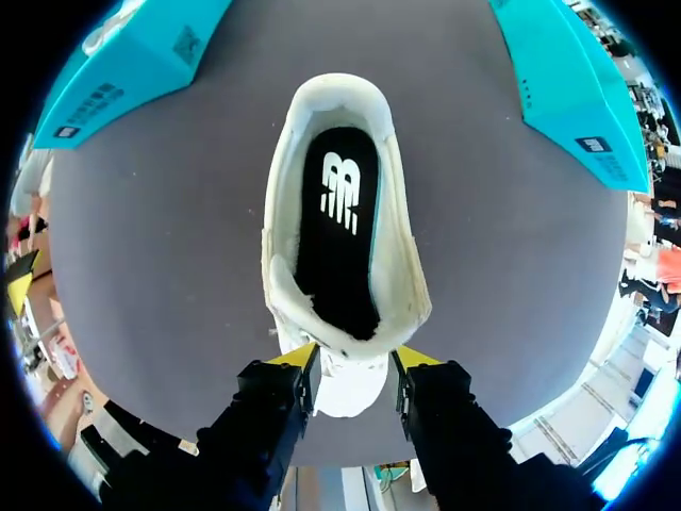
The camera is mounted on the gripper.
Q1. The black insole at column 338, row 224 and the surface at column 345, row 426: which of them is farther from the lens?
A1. surface at column 345, row 426

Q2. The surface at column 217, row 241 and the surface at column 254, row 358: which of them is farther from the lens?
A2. surface at column 254, row 358

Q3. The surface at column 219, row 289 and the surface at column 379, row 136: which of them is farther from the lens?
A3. surface at column 219, row 289

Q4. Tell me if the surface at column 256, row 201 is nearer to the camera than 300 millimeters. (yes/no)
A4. Yes

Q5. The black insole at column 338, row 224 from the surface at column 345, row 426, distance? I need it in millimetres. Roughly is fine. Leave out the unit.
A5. 300

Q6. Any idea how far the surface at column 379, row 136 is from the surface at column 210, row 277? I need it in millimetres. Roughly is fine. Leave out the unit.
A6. 207

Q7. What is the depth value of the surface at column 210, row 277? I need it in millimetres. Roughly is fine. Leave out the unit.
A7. 199

